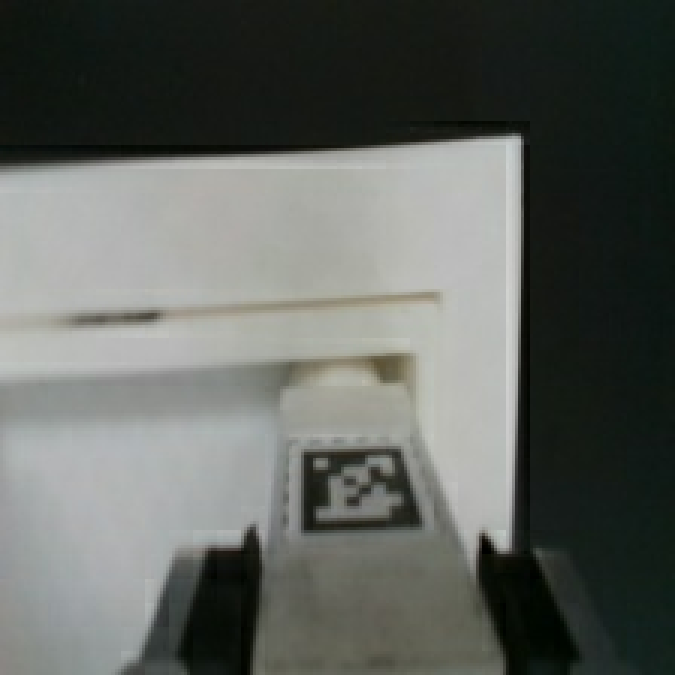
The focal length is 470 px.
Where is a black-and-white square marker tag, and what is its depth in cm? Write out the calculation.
Pixel: (372, 489)
Endpoints: (305, 491), (411, 491)
Apparent size = 411 − 305 = 106 px
True size ≈ 1.8 cm
Depth = focal length × true size ÷ apparent size = 470 × 1.8 ÷ 106 = 8.0 cm
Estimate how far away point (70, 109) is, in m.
0.134
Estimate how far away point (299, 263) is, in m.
0.116
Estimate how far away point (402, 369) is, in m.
0.125
